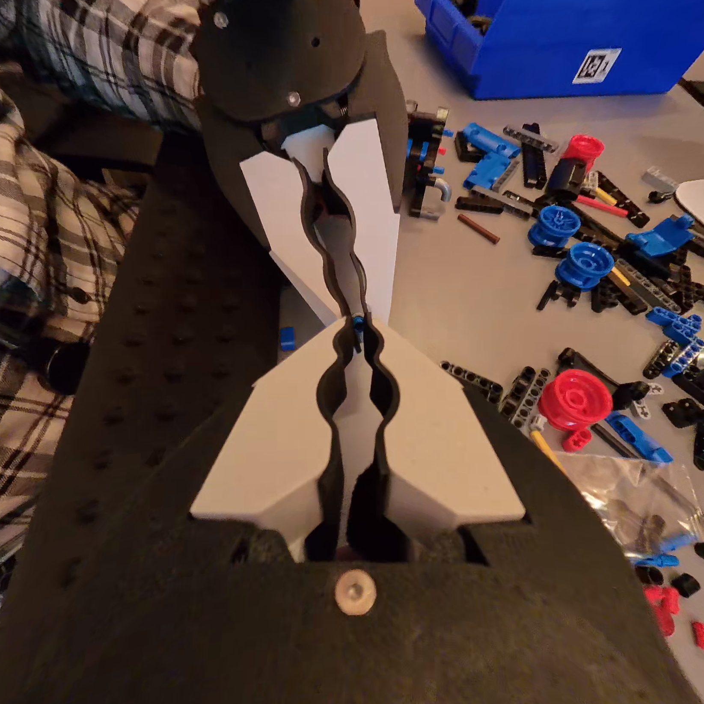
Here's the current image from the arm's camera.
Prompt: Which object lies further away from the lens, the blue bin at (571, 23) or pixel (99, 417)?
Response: the blue bin at (571, 23)

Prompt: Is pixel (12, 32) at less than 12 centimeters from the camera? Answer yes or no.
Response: no

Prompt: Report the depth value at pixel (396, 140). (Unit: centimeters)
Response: 15 centimeters

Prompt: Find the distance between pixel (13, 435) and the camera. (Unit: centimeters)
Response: 19 centimeters

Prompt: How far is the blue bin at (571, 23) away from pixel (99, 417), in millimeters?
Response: 513 millimeters

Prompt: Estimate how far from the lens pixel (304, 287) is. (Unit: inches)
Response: 7 inches

